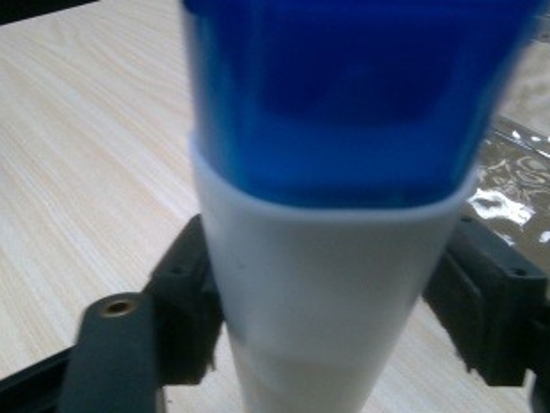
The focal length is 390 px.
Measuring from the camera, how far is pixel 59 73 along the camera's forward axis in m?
0.342

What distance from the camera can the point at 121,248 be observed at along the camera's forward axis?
215mm

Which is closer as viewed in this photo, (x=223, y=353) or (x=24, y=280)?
(x=223, y=353)

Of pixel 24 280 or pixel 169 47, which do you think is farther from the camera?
pixel 169 47

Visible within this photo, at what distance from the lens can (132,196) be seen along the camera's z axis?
0.242 m

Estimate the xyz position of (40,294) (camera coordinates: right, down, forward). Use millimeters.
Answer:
(-116, 44, 196)

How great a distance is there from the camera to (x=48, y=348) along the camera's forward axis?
17.8cm

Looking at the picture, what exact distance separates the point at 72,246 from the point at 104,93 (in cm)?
15.8

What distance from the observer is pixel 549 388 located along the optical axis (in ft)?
0.211

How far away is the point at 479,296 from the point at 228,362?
12.7 cm

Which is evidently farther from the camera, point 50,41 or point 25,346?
point 50,41

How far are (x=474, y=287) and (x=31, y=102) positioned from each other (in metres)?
0.346

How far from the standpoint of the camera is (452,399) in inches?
6.27

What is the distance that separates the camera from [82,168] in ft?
0.852

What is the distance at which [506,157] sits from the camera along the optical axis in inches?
10.37

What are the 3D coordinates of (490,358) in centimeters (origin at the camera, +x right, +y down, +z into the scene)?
(4.1, 2.9, 7.2)

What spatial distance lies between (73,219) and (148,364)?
0.200 m
